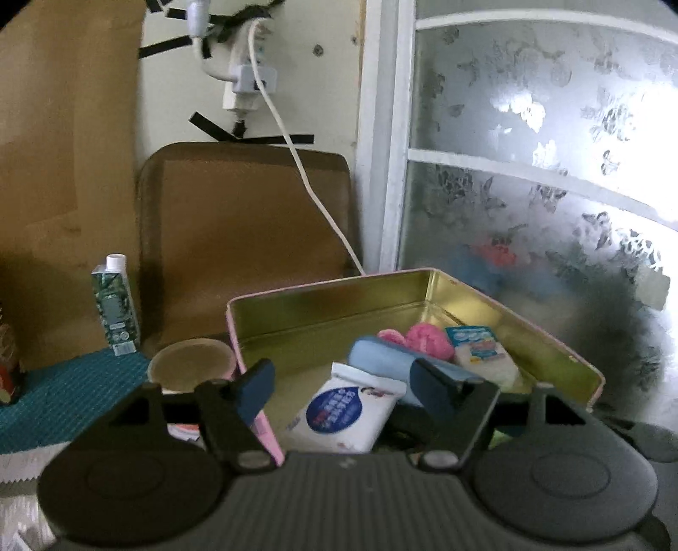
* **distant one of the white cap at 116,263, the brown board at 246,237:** brown board
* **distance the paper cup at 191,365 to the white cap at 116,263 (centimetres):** 19
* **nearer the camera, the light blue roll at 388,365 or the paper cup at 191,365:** paper cup
